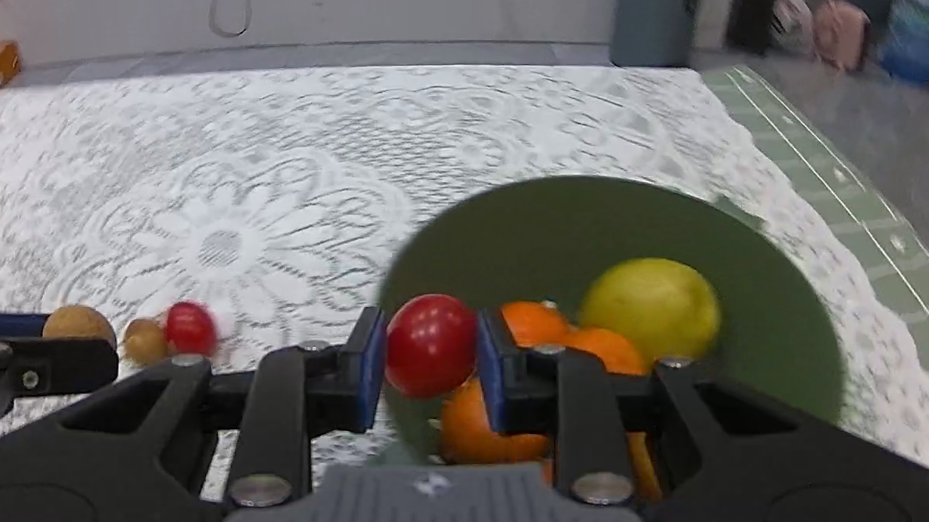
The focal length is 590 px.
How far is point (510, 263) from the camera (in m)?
0.29
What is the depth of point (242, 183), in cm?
43.3
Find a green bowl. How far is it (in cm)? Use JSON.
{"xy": [637, 220], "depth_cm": 29.0}
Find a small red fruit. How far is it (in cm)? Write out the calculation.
Pixel: (431, 345)
Endpoints: (429, 398), (434, 294)
Apparent size = √((434 − 429)² + (398 − 294)²) = 104 px
Real size ≈ 2.6 cm
Depth = focal length × real size ÷ apparent size = 590 × 2.6 ÷ 104 = 14.8 cm
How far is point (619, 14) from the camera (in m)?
1.61
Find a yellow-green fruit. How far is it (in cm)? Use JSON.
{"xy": [651, 308], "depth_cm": 24.5}
